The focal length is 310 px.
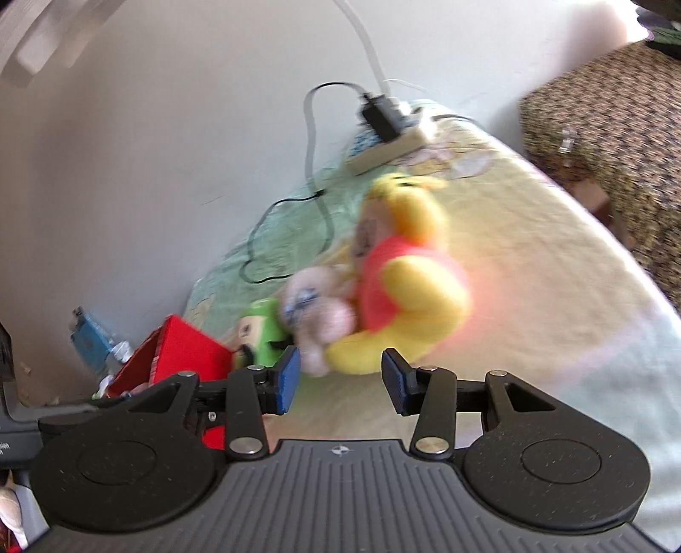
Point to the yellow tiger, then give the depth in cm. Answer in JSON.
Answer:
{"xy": [408, 289], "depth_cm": 18.3}

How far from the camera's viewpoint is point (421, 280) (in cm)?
17.9

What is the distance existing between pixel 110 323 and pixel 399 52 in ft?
3.861

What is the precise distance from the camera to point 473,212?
0.299 m

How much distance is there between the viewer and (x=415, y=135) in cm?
43.0

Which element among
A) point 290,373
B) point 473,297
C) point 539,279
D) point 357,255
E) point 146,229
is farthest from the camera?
point 146,229

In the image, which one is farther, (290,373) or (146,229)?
(146,229)

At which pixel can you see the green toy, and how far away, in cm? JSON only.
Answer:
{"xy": [259, 335], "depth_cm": 31.3}

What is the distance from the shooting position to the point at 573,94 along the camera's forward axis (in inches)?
17.45

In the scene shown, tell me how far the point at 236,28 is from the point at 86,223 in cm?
63.8

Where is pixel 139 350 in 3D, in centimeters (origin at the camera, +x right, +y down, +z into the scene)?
(-29.7, 11.1, 38.9)

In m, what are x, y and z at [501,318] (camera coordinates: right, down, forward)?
(0.120, 0.033, 0.217)

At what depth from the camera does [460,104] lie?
1.938 feet

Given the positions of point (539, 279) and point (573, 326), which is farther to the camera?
point (539, 279)

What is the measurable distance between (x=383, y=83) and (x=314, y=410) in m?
0.600

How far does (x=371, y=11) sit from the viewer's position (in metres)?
0.460

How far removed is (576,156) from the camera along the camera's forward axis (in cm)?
39.8

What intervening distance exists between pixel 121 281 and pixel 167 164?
426 millimetres

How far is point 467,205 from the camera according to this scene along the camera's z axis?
313mm
